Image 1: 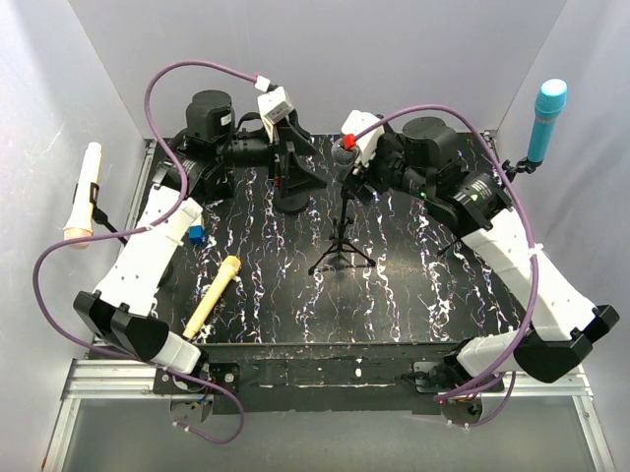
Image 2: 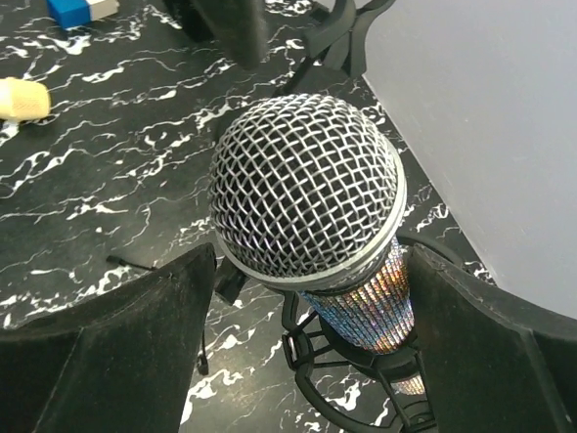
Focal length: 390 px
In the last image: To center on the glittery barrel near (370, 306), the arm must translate right.
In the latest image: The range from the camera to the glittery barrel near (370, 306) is 13 centimetres.
